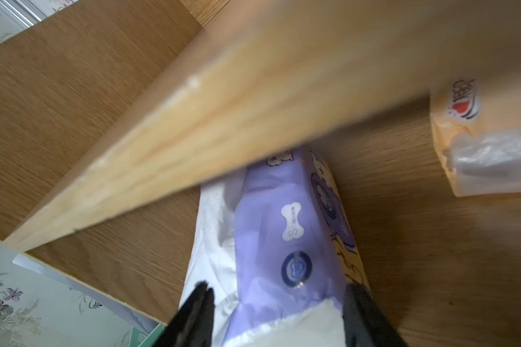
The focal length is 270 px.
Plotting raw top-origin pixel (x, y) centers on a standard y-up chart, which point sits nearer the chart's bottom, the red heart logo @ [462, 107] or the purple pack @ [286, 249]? The red heart logo
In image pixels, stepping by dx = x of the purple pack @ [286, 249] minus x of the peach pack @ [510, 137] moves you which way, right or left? Left
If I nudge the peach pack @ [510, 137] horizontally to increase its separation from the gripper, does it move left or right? Right
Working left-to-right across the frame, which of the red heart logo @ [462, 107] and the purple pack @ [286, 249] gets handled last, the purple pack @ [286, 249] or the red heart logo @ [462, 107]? The red heart logo
